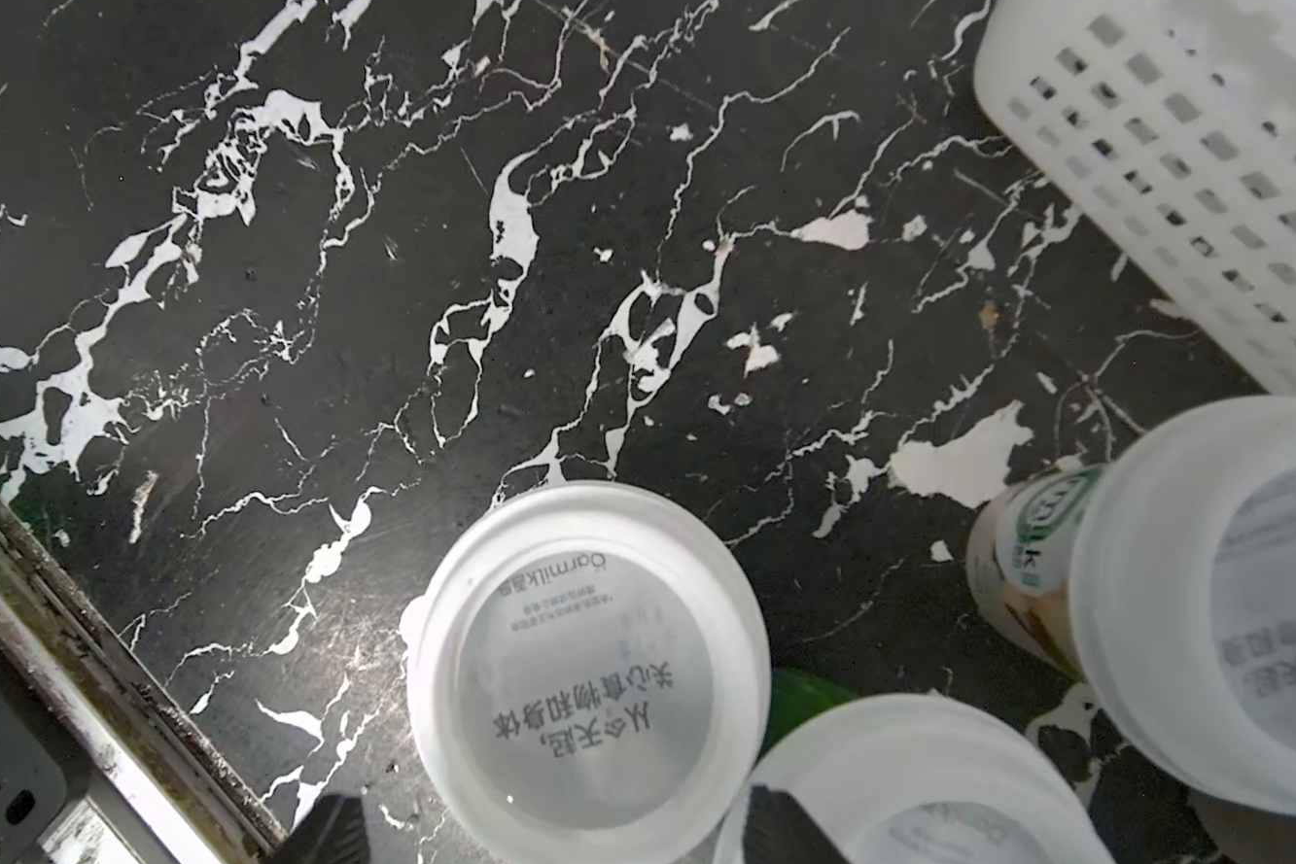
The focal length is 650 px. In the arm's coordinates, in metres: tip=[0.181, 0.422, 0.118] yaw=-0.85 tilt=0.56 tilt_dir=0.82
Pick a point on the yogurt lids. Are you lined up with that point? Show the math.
Yogurt lids: pixel (585, 680)
Spot straight below the gripper: (569, 744)
Error right in the image ≈ 0.003 m
Error up in the image ≈ 0.011 m
Image right, in the arm's axes = (cos(yaw), sin(yaw)) = (cos(-0.85), sin(-0.85)) = (0.660, -0.751)
Image up, in the arm's axes = (-sin(yaw), cos(yaw)) = (0.751, 0.660)
Move = error right × image right + error up × image up = 0.003 × (0.660, -0.751) + 0.011 × (0.751, 0.660) = (0.010, 0.005) m
New position = tip + move = (0.181, 0.422) + (0.010, 0.005) = (0.191, 0.427) m
Length of the move = √(0.010² + 0.005²) = 0.011 m
Lined up (within 0.02 m)? 0.011 < 0.02, so yes
